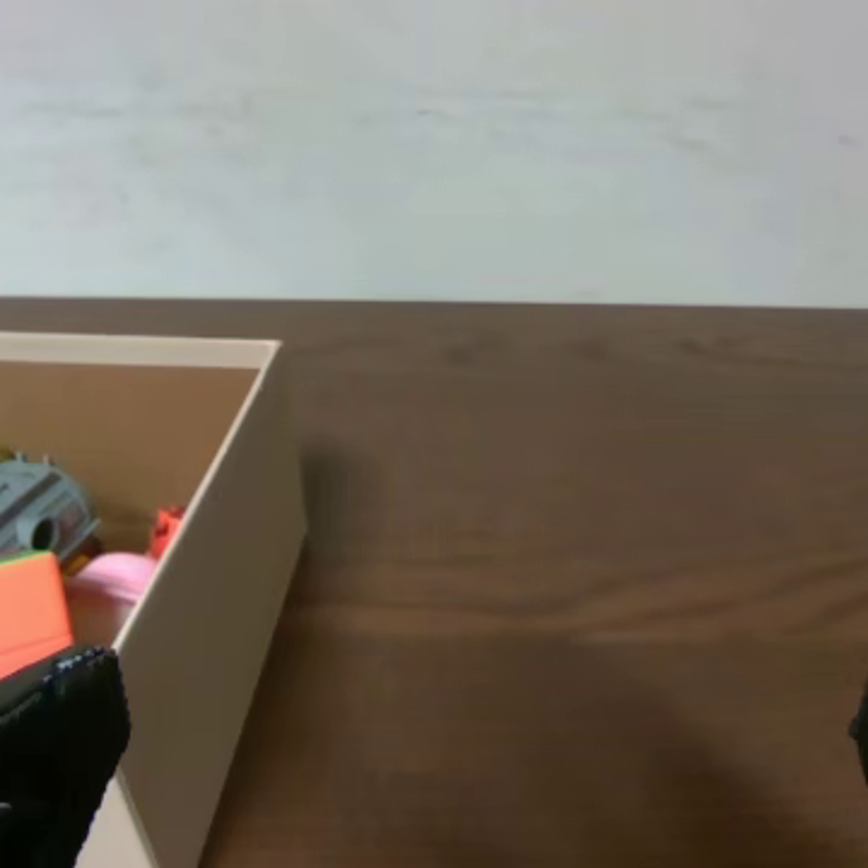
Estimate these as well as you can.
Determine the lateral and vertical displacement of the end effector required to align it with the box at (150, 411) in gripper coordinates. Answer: 0.149 m to the left, 0.064 m down
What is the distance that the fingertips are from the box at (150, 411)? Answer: About 0.293 m
